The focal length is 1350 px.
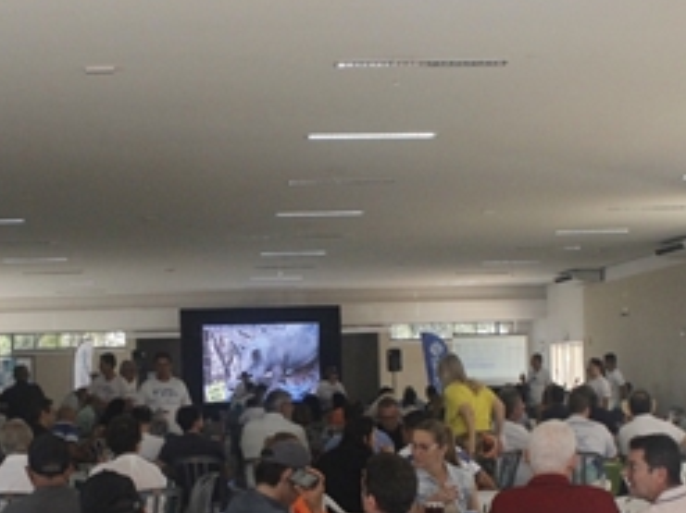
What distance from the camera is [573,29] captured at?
5985 mm

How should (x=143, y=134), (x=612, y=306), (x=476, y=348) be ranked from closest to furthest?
(x=143, y=134), (x=612, y=306), (x=476, y=348)

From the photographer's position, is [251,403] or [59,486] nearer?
[59,486]

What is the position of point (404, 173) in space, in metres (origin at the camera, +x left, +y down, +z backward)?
(-0.44, -0.60, -9.93)

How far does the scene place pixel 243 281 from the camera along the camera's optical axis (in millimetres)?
20924

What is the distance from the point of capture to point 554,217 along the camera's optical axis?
13.3 meters

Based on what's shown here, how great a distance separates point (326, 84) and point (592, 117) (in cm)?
202

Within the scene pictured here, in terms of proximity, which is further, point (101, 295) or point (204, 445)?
point (101, 295)

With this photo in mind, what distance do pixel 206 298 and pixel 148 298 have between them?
100 centimetres

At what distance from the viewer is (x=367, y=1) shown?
5.39 meters

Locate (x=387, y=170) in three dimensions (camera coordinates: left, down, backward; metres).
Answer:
(-0.31, -0.61, -9.77)

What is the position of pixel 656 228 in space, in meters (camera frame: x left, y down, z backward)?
(-3.35, -0.28, -14.80)

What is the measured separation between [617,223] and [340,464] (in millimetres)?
7550

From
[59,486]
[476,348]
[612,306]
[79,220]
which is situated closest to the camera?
[59,486]

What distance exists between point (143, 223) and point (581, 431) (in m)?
5.52

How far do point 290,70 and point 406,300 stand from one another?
57.1ft

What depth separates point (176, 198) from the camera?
10.9 meters

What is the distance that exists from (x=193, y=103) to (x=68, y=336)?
16.3 meters

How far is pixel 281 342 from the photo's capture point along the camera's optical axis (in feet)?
72.3

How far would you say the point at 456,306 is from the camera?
24045 mm

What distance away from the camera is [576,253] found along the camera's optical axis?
17.6 metres

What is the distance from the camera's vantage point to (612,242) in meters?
16.1
